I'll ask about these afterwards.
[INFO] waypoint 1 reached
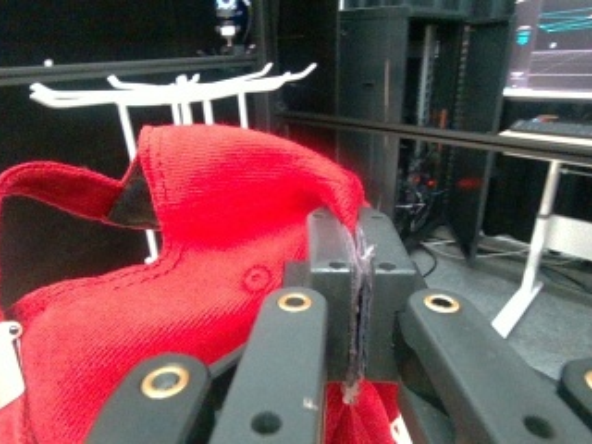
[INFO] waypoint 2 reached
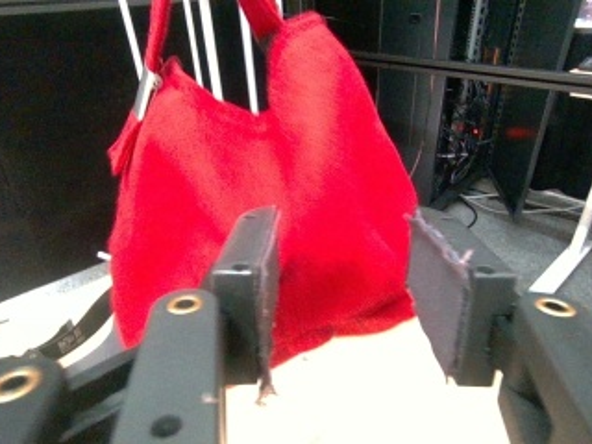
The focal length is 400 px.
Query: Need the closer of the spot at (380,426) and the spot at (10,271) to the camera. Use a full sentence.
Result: Of the spot at (380,426) and the spot at (10,271), the shallower in depth is the spot at (380,426).
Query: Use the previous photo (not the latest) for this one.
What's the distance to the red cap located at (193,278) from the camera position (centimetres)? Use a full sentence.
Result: Looking through the camera, the red cap located at (193,278) is about 13 centimetres away.
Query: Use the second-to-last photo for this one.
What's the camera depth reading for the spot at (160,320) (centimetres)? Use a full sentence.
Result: Seen from the camera, the spot at (160,320) lies at a depth of 12 centimetres.
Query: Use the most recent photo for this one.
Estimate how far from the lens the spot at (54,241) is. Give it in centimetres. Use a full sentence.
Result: The image puts the spot at (54,241) at a depth of 122 centimetres.
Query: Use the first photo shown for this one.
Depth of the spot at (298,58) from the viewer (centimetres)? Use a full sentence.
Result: Looking through the camera, the spot at (298,58) is about 159 centimetres away.
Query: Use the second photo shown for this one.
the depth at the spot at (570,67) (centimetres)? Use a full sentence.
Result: The estimated depth of the spot at (570,67) from the camera is 134 centimetres.
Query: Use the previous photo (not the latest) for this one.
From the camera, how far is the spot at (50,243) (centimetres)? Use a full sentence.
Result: The distance from the camera to the spot at (50,243) is 124 centimetres.
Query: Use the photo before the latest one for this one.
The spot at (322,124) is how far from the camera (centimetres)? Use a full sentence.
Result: The image puts the spot at (322,124) at a depth of 146 centimetres.
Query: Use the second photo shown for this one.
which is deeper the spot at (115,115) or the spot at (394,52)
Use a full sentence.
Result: Of the spot at (115,115) and the spot at (394,52), the more remote from the camera is the spot at (394,52).
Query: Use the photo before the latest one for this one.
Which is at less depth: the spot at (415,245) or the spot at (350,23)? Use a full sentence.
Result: Between the spot at (415,245) and the spot at (350,23), the one more in the foreground is the spot at (350,23).
